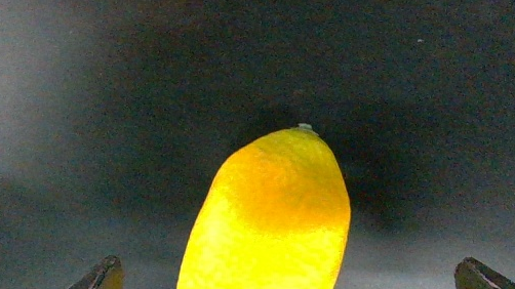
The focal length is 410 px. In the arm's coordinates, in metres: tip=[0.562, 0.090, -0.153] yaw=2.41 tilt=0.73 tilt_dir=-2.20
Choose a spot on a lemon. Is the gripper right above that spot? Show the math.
Lemon: at (265, 249)
Where the gripper would land: (283, 271)
Gap right in the image ≈ -0.005 m
Gap up in the image ≈ 0.006 m
Image right, in the arm's axes = (cos(yaw), sin(yaw)) = (cos(2.41), sin(2.41)) = (-0.744, 0.668)
Image up, in the arm's axes = (-sin(yaw), cos(yaw)) = (-0.668, -0.744)
Move = gap right × image right + gap up × image up = -0.005 × (-0.744, 0.668) + 0.006 × (-0.668, -0.744) = (0.000, -0.008) m
New position = tip + move = (0.562, 0.090) + (0.000, -0.008) = (0.562, 0.082) m
Length of the move = √(0.000² + (-0.008)²) = 0.008 m
Lined up (within 0.02 m)? 0.008 < 0.02, so yes
